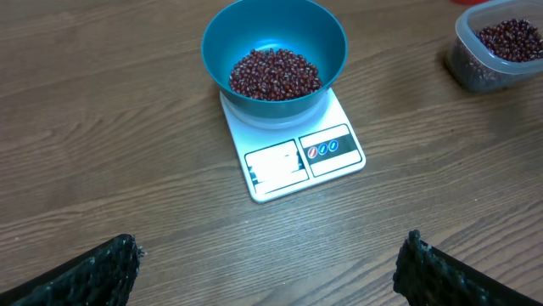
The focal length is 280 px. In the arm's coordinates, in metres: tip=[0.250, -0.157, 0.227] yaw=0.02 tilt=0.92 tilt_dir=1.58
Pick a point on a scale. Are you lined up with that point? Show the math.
Scale: pixel (299, 150)
Where the gripper would land if lowered vertically: (267, 278)
Offset right in the image ≈ 0.037 m
Offset up in the image ≈ 0.147 m
Image right, in the arm's axes = (cos(yaw), sin(yaw)) = (cos(0.02), sin(0.02)) = (1.000, 0.020)
Image up, in the arm's axes = (-sin(yaw), cos(yaw)) = (-0.020, 1.000)
Move = offset right × image right + offset up × image up = 0.037 × (1.000, 0.020) + 0.147 × (-0.020, 1.000) = (0.034, 0.148) m
Target = tip + move = (0.250, -0.157) + (0.034, 0.148) = (0.284, -0.009) m
Distance to move = √(0.034² + 0.148²) = 0.152 m
Lined up (within 0.02 m)? 0.152 ≥ 0.02, so no
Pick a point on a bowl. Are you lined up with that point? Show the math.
Bowl: pixel (259, 25)
Where the gripper would land if lowered vertically: (267, 278)
Offset right in the image ≈ -0.016 m
Offset up in the image ≈ 0.308 m
Image right, in the arm's axes = (cos(yaw), sin(yaw)) = (cos(0.02), sin(0.02)) = (1.000, 0.020)
Image up, in the arm's axes = (-sin(yaw), cos(yaw)) = (-0.020, 1.000)
Move = offset right × image right + offset up × image up = -0.016 × (1.000, 0.020) + 0.308 × (-0.020, 1.000) = (-0.022, 0.308) m
Target = tip + move = (0.250, -0.157) + (-0.022, 0.308) = (0.228, 0.151) m
Distance to move = √((-0.022)² + 0.308²) = 0.309 m
Lined up (within 0.02 m)? 0.309 ≥ 0.02, so no
